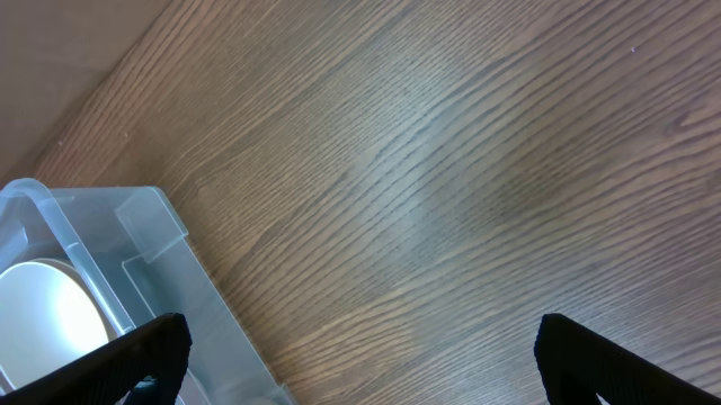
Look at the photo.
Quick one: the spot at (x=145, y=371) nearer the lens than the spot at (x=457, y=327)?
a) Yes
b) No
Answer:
a) Yes
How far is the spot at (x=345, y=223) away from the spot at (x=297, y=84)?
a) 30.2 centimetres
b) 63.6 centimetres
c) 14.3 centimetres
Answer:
c) 14.3 centimetres
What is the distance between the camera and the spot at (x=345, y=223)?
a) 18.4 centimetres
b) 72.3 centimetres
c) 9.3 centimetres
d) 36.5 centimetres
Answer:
d) 36.5 centimetres
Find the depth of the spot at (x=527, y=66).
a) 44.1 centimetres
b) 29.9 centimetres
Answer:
b) 29.9 centimetres
